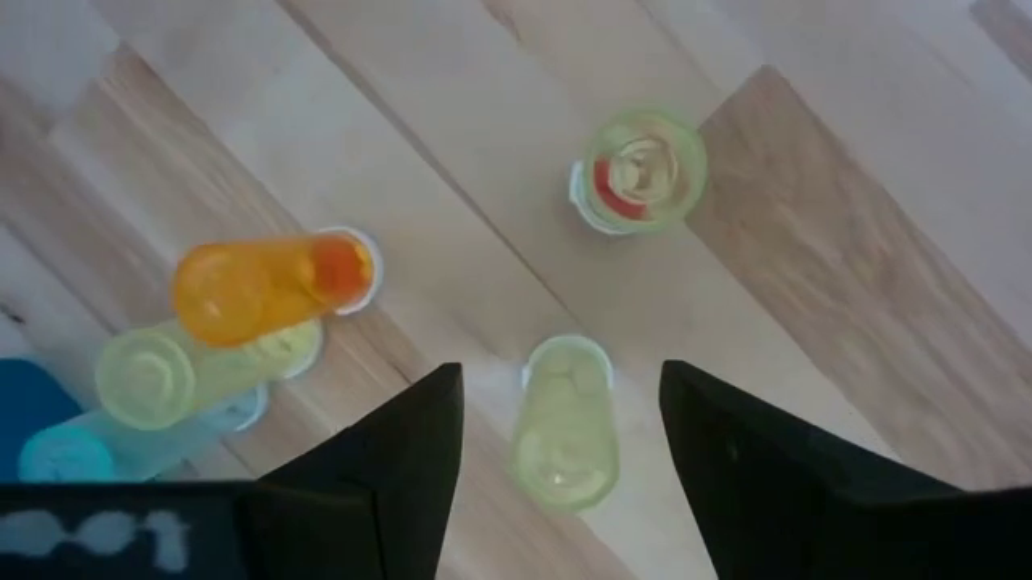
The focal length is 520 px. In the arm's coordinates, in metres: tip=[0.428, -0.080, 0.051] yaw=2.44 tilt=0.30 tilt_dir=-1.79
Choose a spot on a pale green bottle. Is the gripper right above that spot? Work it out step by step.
Pale green bottle: at (574, 361)
Where the gripper would land: (577, 345)
Error right in the picture ≈ 0.000 m
Error up in the picture ≈ -0.004 m
Picture right, in the arm's axes = (cos(yaw), sin(yaw)) = (cos(2.44), sin(2.44)) = (-0.764, 0.645)
Picture up, in the arm's axes = (-sin(yaw), cos(yaw)) = (-0.645, -0.764)
Move = error right · picture right + error up · picture up = 0.000 · (-0.764, 0.645) + (-0.004) · (-0.645, -0.764) = (0.003, 0.003) m
New position = tip + move = (0.428, -0.080) + (0.003, 0.003) = (0.431, -0.077) m
Length of the move = √(0.003² + 0.003²) = 0.004 m
Lined up (within 0.02 m)? 0.004 < 0.02, so yes
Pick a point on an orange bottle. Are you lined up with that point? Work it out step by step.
Orange bottle: at (252, 287)
Where the gripper would land: (577, 345)
Error right in the picture ≈ -0.064 m
Error up in the picture ≈ 0.020 m
Picture right, in the arm's axes = (cos(yaw), sin(yaw)) = (cos(2.44), sin(2.44)) = (-0.764, 0.645)
Picture up, in the arm's axes = (-sin(yaw), cos(yaw)) = (-0.645, -0.764)
Move = error right · picture right + error up · picture up = -0.064 · (-0.764, 0.645) + 0.020 · (-0.645, -0.764) = (0.036, -0.057) m
New position = tip + move = (0.428, -0.080) + (0.036, -0.057) = (0.464, -0.137) m
Length of the move = √(0.036² + (-0.057)²) = 0.067 m
Lined up (within 0.02 m)? 0.067 ≥ 0.02, so no
